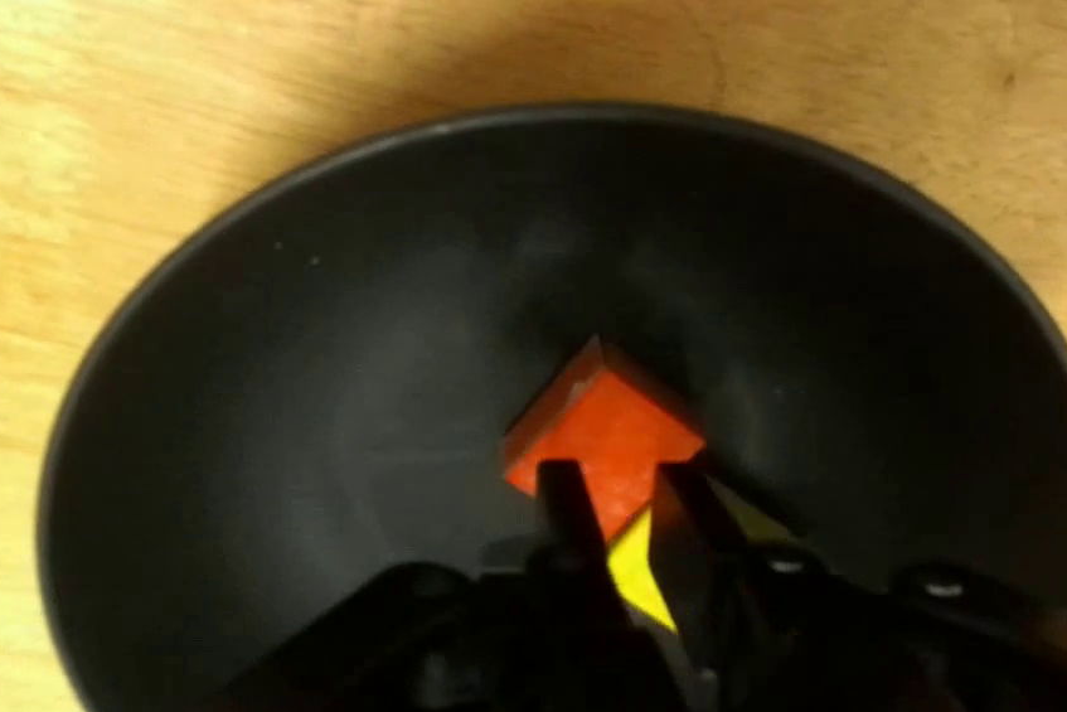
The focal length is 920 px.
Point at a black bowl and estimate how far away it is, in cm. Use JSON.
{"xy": [321, 359], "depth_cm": 18.7}
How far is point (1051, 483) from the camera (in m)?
0.15
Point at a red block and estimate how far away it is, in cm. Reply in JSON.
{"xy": [601, 420], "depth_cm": 17.6}
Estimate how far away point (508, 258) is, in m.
0.18
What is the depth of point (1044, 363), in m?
0.14
